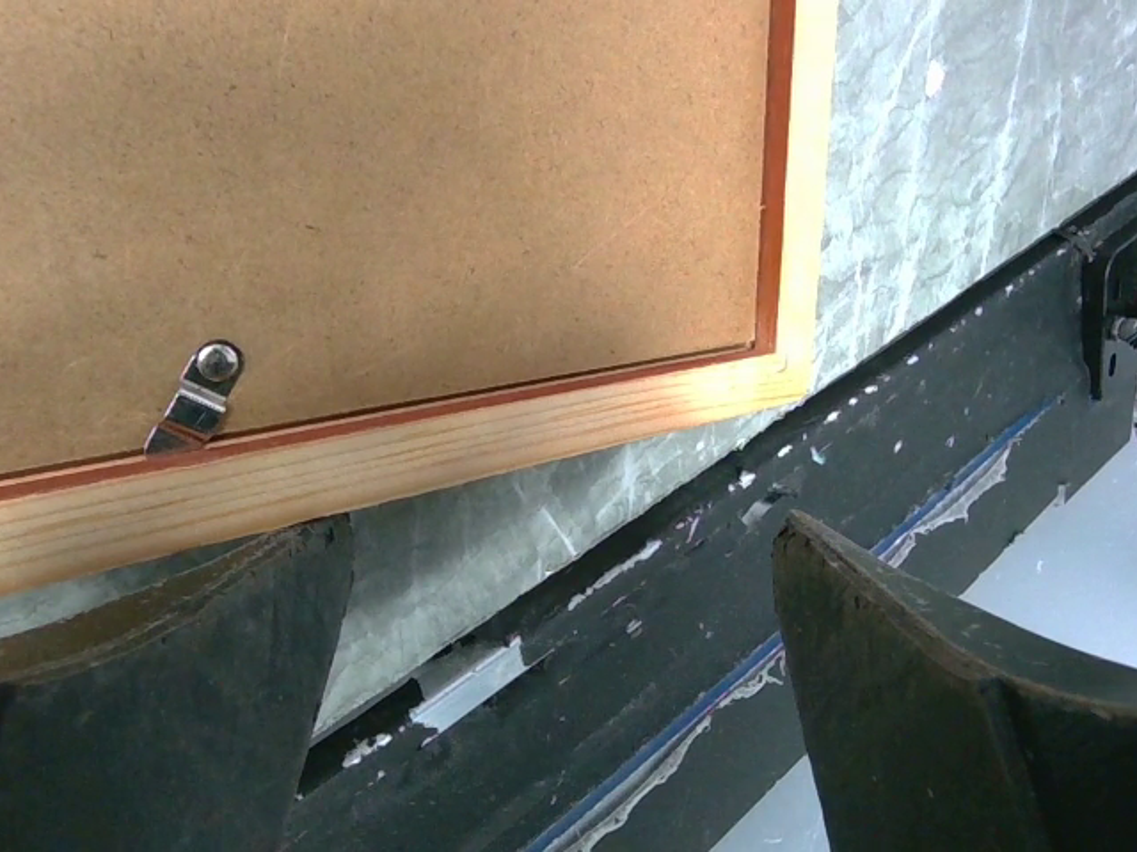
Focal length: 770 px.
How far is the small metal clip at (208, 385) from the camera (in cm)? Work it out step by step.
True span: about 1.9 cm
Opposite edges: (173, 451), (231, 343)
Apparent span = sqrt((231 - 173)^2 + (451 - 343)^2) = 123 px
Depth = focal length * true span / apparent span = 770 * 1.9 / 123 = 11.9 cm
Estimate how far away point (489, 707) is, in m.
0.185
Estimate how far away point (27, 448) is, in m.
0.111
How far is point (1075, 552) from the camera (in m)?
0.374
